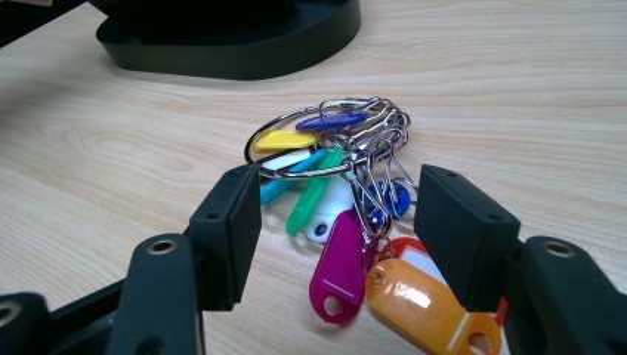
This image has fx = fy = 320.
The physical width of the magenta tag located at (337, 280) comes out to 17 millimeters.
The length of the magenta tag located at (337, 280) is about 41 millimeters.
